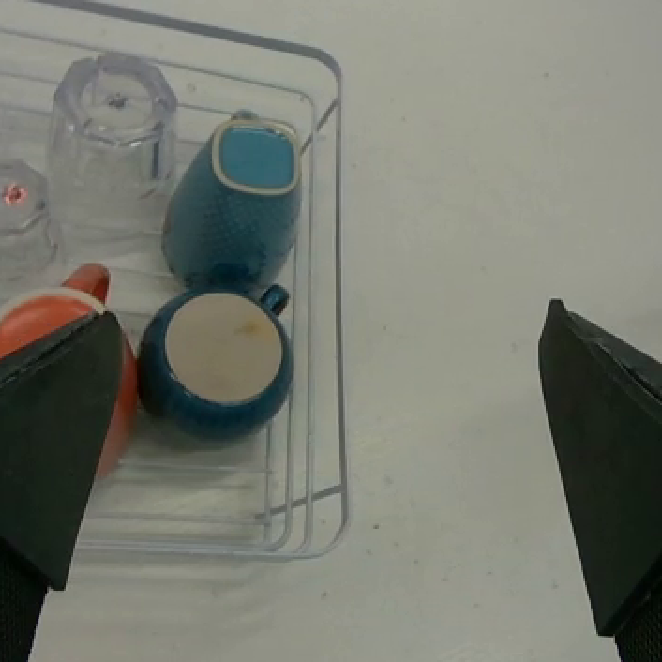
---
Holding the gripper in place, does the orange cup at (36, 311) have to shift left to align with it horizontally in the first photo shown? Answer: No
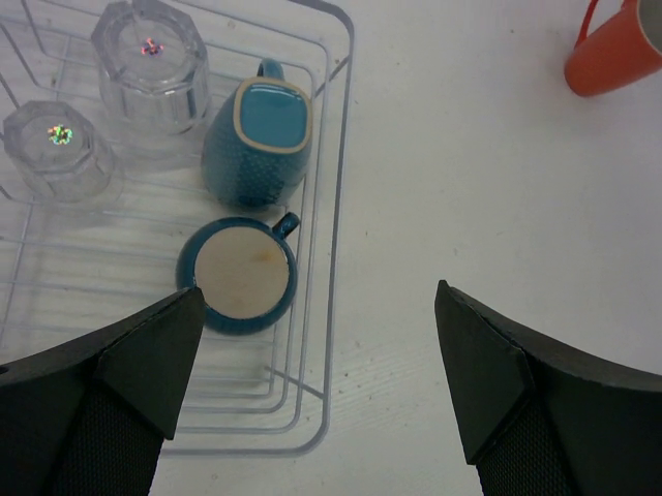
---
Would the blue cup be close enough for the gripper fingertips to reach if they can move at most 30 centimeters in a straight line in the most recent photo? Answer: Yes
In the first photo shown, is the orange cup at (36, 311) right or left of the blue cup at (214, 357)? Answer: Left
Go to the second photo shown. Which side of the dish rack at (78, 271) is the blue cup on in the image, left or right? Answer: Right
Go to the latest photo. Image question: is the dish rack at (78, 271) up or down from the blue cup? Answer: Down
